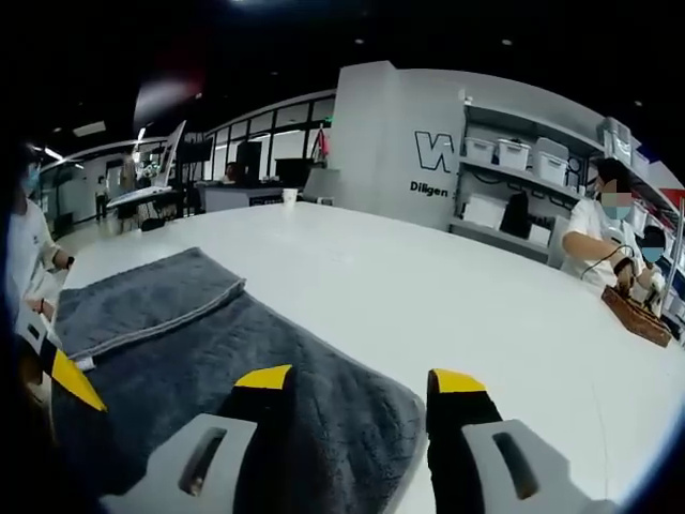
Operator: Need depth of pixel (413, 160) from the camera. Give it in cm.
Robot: Approx. 238.1 centimeters
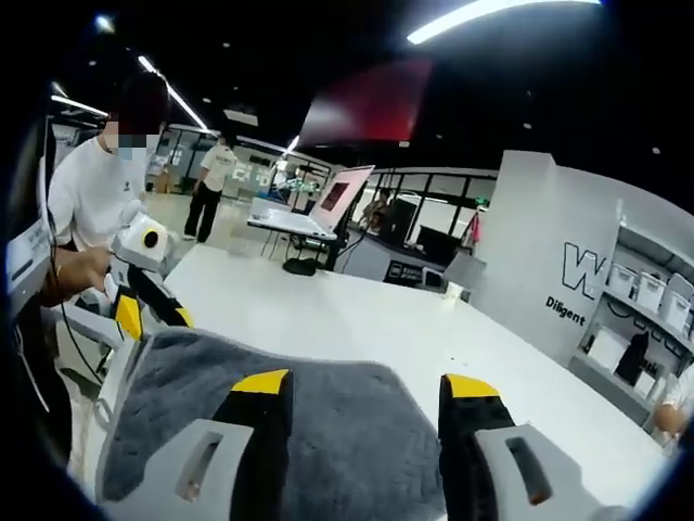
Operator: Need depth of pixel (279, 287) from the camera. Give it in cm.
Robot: Approx. 51.3 centimeters
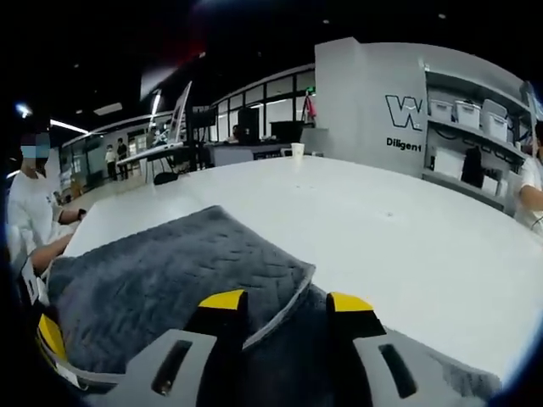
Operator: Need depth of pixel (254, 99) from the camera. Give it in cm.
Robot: Approx. 414.8 centimeters
